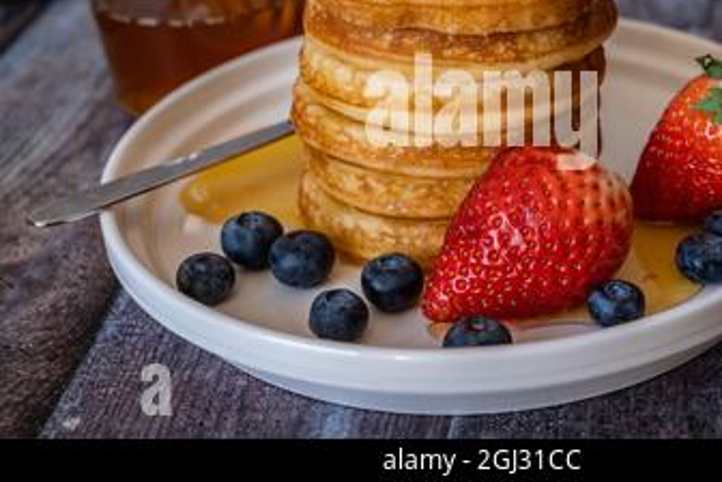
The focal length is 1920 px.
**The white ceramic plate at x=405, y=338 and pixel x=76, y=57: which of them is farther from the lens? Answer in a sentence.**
Of the white ceramic plate at x=405, y=338 and pixel x=76, y=57, the one with the larger depth is pixel x=76, y=57.

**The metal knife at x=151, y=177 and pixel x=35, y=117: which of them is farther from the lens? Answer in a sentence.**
Of the metal knife at x=151, y=177 and pixel x=35, y=117, the one with the larger depth is pixel x=35, y=117.

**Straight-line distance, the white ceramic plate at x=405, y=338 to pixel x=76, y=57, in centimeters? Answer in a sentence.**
Measured in 3D, the distance from the white ceramic plate at x=405, y=338 to pixel x=76, y=57 is 26.3 cm.

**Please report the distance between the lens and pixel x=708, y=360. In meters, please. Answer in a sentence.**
The estimated depth of pixel x=708, y=360 from the camera is 0.503 m.

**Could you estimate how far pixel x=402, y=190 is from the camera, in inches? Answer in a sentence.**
The camera is separated from pixel x=402, y=190 by 20.5 in.

